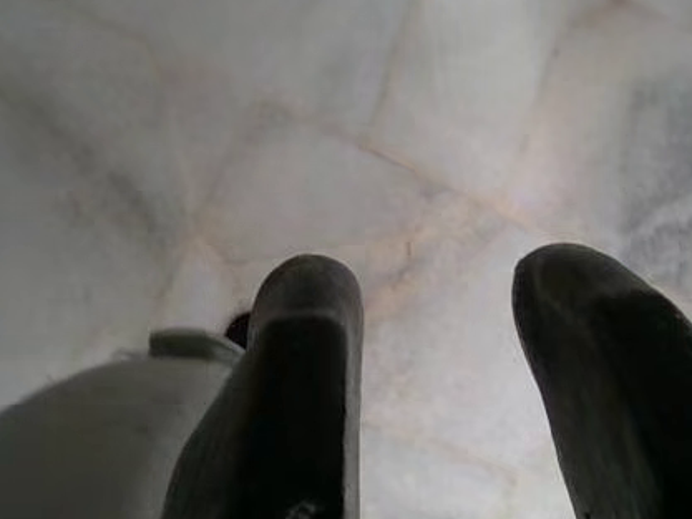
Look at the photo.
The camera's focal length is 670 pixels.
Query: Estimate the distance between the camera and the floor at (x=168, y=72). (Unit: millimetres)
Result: about 643 mm
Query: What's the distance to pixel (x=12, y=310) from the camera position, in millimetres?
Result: about 630 mm
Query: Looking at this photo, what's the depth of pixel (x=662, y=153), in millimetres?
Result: about 670 mm
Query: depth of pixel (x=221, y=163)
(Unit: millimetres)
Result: about 643 mm
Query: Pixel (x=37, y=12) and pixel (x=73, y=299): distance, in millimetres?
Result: about 272 mm
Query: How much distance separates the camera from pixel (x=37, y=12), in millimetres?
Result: about 638 mm
